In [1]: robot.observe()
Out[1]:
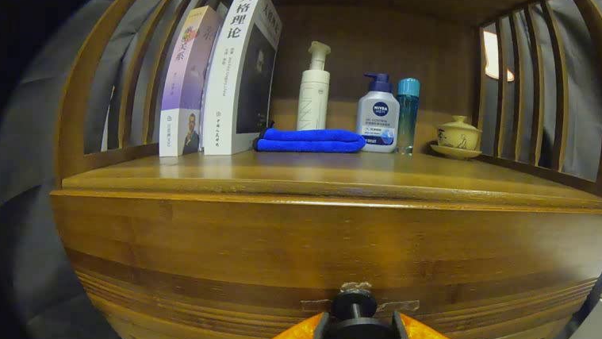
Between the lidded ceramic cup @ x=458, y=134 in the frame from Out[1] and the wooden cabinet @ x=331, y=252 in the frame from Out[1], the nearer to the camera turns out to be the wooden cabinet.
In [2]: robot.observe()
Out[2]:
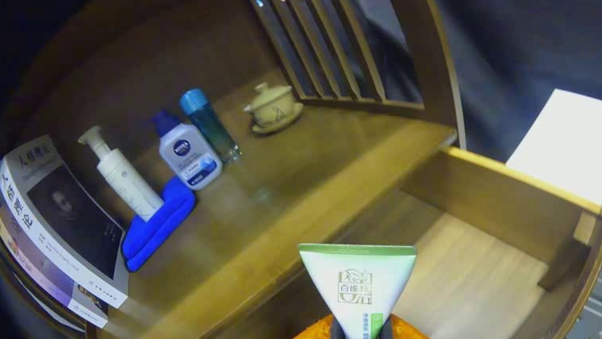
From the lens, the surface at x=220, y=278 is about 0.183 m away.
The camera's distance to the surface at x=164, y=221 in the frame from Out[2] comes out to 0.288 m.
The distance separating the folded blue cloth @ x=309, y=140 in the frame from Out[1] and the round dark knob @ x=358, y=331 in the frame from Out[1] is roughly 0.254 m.
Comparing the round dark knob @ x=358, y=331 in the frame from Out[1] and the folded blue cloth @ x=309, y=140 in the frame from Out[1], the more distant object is the folded blue cloth.
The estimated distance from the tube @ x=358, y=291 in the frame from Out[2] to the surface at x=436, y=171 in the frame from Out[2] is 0.187 m.
